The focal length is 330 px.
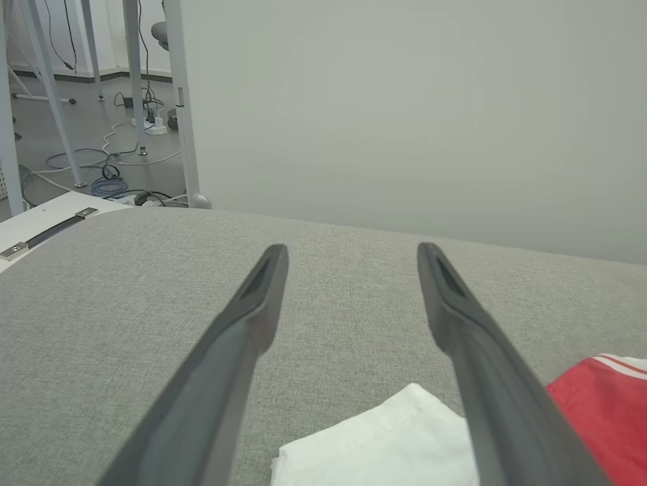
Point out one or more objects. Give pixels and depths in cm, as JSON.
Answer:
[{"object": "garment", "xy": [380, 445], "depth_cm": 20.0}]

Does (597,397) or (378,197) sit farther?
(378,197)

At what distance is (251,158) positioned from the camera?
640mm

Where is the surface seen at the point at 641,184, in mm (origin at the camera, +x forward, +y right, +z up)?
(551, 577, 105)

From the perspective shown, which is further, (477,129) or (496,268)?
(477,129)

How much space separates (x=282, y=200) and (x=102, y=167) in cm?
104.2

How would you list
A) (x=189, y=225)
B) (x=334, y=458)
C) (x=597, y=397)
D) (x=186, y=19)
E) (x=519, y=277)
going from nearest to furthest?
(x=334, y=458)
(x=597, y=397)
(x=519, y=277)
(x=189, y=225)
(x=186, y=19)

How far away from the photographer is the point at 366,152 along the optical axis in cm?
59.3

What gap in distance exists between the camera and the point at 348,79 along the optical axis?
528 mm

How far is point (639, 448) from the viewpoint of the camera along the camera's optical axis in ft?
0.61

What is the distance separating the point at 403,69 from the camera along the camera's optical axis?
19.95 inches

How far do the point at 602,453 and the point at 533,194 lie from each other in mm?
510

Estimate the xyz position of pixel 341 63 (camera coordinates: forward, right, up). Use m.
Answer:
(0.516, 0.029, 0.289)

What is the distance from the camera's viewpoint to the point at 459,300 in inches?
3.11

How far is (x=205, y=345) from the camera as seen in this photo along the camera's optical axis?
0.07 metres

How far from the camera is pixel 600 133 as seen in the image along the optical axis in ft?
1.69

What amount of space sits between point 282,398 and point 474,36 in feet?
1.77

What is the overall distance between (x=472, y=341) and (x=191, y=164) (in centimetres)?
69.5
